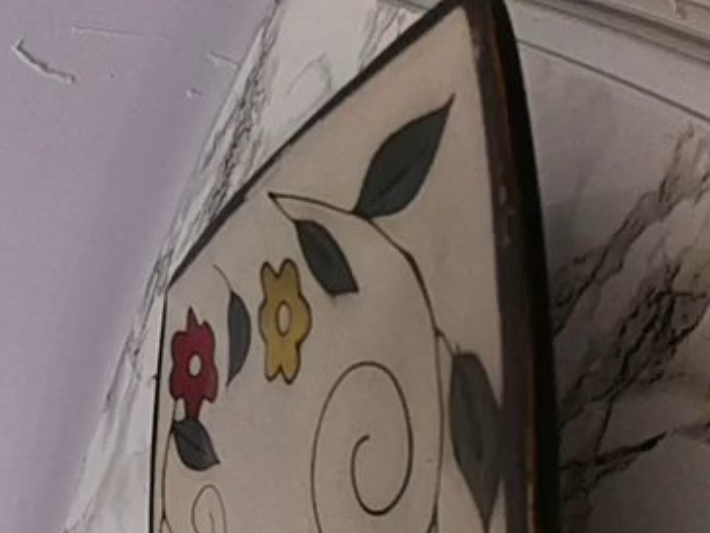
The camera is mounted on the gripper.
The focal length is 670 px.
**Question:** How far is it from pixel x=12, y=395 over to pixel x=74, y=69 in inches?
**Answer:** 7.4 in

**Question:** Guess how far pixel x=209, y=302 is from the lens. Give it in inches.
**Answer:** 8.4 in

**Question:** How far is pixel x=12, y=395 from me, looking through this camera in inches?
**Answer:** 13.7 in

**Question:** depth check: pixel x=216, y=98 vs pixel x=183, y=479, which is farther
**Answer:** Pixel x=216, y=98

